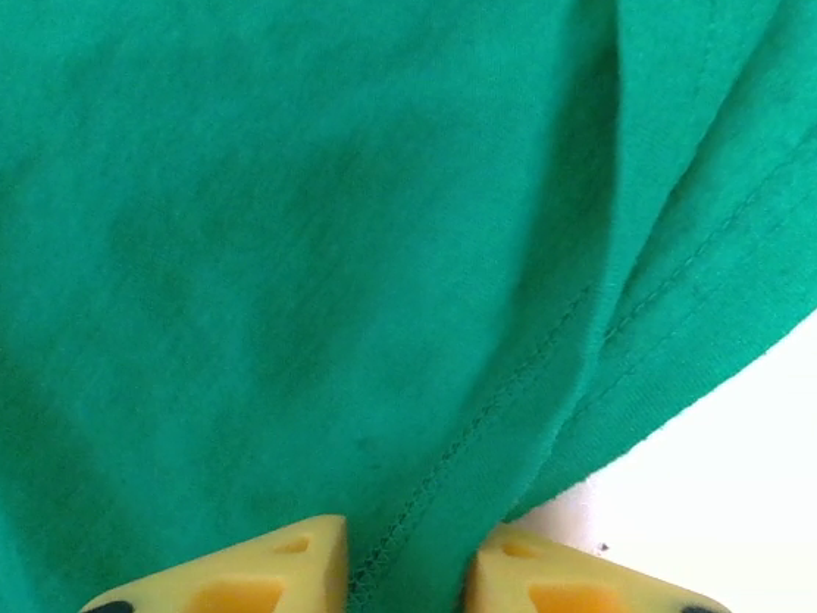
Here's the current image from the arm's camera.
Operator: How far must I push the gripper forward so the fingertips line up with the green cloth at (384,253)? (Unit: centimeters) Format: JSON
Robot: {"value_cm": 1.8}
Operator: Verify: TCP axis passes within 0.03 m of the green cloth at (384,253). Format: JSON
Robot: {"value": false}
